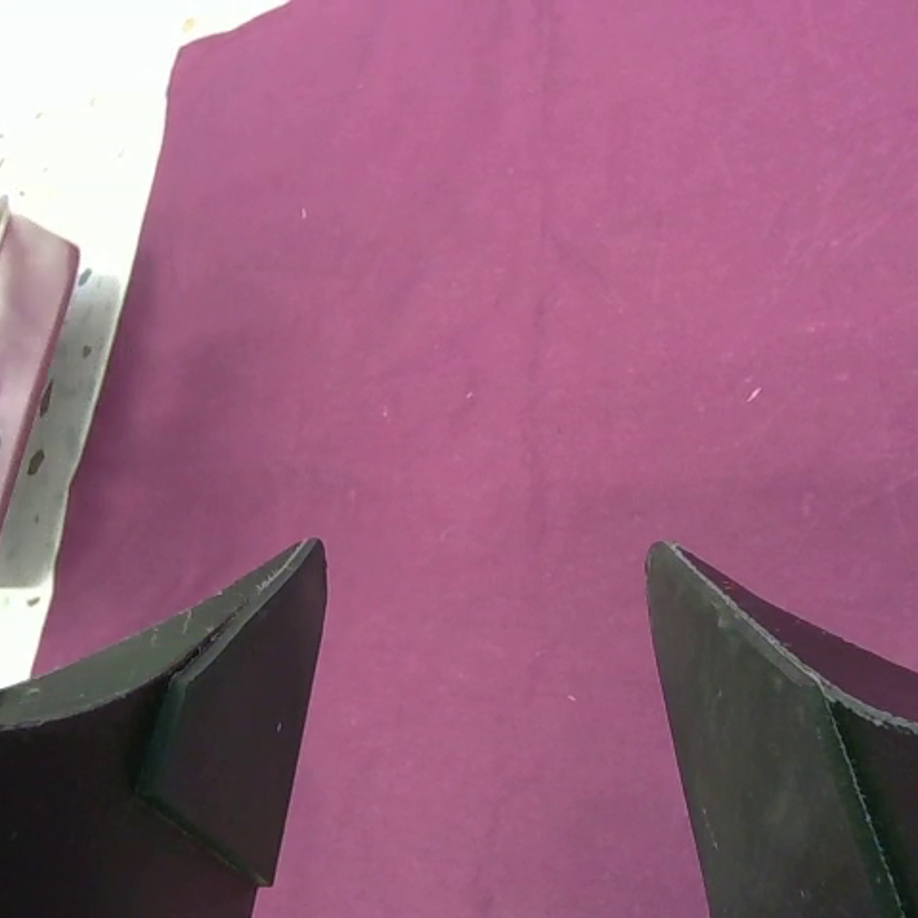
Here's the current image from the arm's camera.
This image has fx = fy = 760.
Does the direction the gripper faces take it within 3 centimetres of the cloth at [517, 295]? Reply YES or NO.

NO

How far in the gripper's pointing direction does the cloth lie beyond the fingertips? No need to be exact. Say it as you would aloud.

eighteen centimetres

